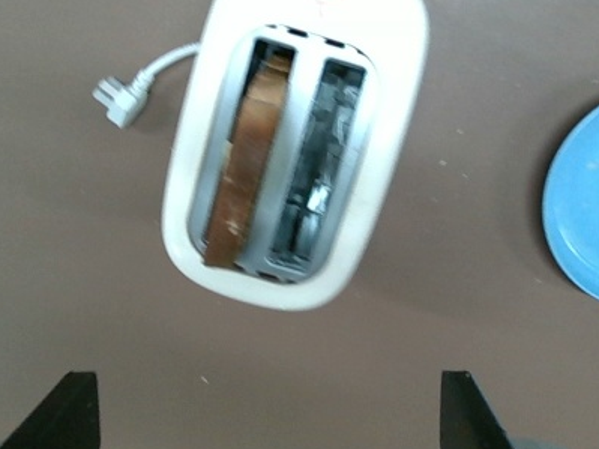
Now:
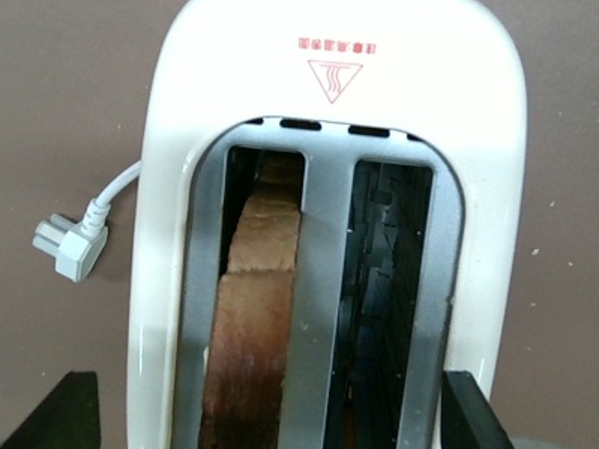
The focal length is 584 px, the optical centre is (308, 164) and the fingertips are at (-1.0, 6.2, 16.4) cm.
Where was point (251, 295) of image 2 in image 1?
[258, 108]
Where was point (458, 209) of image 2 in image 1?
[376, 97]
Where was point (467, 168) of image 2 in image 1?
[386, 75]
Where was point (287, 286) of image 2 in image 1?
[276, 112]
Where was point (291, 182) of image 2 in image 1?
[283, 70]
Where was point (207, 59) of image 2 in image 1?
out of view
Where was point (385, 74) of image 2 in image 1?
[349, 11]
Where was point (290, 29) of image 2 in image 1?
out of view
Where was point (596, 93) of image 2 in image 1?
[504, 60]
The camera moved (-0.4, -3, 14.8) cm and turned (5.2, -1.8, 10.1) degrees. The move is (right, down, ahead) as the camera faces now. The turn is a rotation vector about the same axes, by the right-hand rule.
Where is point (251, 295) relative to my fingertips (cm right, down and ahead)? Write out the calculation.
Match in image 1: (258, 108)
Lens distortion: small
Without the rotation = (258, 108) rotated by (-5.2, 1.8, -10.1) degrees = (272, 169)
Shift in y = 169 - 295 = -126 px
Pixels from centre = 169 - 164 = 5 px
Depth = (focal length × move down - pixels from centre × move ahead) / shift = (584 × (-3) - 5 × 14.8) / (-126) = (-1752 - 74) / (-126) = -1826 / (-126) = 14.5 cm
Right of the camera = (x - centre x) × depth / focal length = (251 - 308) × 14.5 / 584 = -1.4 cm
Down from the camera = (y - centre y) × depth / focal length = (295 - 164) × 14.5 / 584 = 3.3 cm
From the fingertips = (right, down, depth) - fingertips = (-1.4, 3.3, 14.5) - (-1.0, 6.2, 16.4) = (-0.4, -2.9, -1.9) cm
Would the fingertips close on that exact spot? no
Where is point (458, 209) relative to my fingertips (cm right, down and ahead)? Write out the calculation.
Match in image 1: (376, 97)
Lens distortion: small
Without the rotation = (376, 97) rotated by (-5.2, 1.8, -10.1) degrees = (386, 137)
Shift in x = 386 - 458 = -72 px
Pixels from centre = 386 - 308 = 78 px
Depth = (focal length × move right - pixels from centre × move ahead) / shift = (584 × (-0.4) - 78 × 14.8) / (-72) = (-233.6 - 1154.4) / (-72) = -1388 / (-72) = 19.3 cm
Right of the camera = (x - centre x) × depth / focal length = (458 - 308) × 19.3 / 584 = 5.0 cm
Down from the camera = (y - centre y) × depth / focal length = (209 - 164) × 19.3 / 584 = 1.5 cm
From the fingertips = (right, down, depth) - fingertips = (5.0, 1.5, 19.3) - (-1.0, 6.2, 16.4) = (6.0, -4.7, 2.9) cm
Would the fingertips close on that exact spot? no
